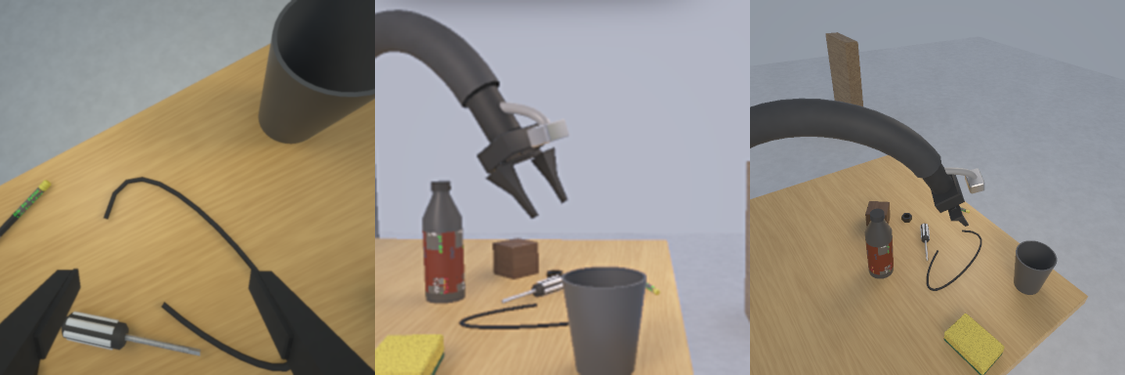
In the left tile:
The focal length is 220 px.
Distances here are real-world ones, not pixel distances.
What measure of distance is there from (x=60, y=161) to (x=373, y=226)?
1.074ft

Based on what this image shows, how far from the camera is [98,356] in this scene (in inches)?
8.13

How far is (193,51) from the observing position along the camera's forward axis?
1.14 meters

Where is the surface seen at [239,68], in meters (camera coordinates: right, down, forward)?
(0.059, -0.138, 0.265)

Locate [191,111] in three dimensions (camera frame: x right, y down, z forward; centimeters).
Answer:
(0.4, -8.6, 25.7)

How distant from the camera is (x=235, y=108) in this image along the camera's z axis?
0.833 ft

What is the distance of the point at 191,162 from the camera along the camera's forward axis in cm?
24.3

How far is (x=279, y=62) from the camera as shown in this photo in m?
0.15

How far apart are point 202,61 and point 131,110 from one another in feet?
1.42

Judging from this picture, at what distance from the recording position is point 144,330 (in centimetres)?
20.9

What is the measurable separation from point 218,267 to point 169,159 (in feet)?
0.40

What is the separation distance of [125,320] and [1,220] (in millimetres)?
183

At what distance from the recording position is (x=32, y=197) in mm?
238

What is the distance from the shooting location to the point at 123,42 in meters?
1.19

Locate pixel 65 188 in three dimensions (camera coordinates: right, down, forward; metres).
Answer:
(-0.140, 0.001, 0.246)

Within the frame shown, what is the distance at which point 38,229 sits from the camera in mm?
238
